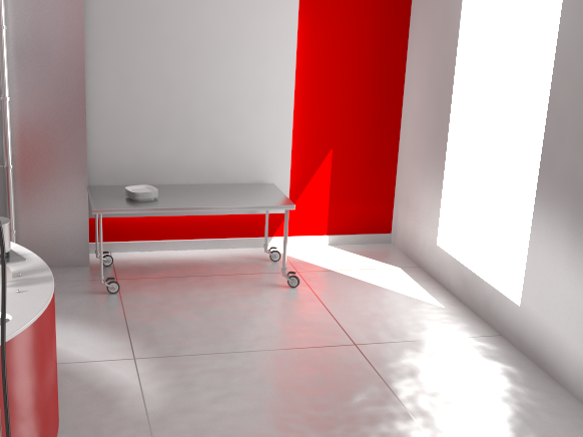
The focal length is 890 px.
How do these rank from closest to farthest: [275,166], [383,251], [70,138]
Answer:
[70,138] < [275,166] < [383,251]

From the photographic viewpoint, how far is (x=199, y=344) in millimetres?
5951

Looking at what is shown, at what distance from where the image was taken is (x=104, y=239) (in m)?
7.68

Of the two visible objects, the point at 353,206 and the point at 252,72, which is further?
the point at 353,206

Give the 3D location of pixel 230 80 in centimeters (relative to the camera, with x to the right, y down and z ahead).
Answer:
(-49, -112, 728)

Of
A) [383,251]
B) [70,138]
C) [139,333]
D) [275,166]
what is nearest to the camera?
[139,333]

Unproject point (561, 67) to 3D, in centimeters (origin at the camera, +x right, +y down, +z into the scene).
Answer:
(167, -93, 556)

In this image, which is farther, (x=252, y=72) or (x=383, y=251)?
(x=383, y=251)

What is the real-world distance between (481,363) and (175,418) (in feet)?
6.99

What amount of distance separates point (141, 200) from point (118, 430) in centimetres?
239

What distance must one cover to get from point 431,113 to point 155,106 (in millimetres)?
2274

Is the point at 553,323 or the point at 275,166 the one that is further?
the point at 275,166

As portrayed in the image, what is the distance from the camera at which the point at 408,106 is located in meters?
7.93

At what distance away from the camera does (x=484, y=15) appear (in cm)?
694

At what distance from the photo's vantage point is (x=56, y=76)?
22.5 feet

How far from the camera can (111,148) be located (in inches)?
283

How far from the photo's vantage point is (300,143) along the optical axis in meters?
7.90

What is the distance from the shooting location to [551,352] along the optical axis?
5.72 meters

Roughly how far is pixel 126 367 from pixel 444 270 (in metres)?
2.90

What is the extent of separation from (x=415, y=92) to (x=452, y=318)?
2164 mm

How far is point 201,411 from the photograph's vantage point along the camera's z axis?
5.06m

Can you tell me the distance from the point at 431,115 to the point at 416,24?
86 centimetres

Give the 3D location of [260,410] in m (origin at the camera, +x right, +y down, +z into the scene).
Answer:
(-0.18, 1.11, 5.10)
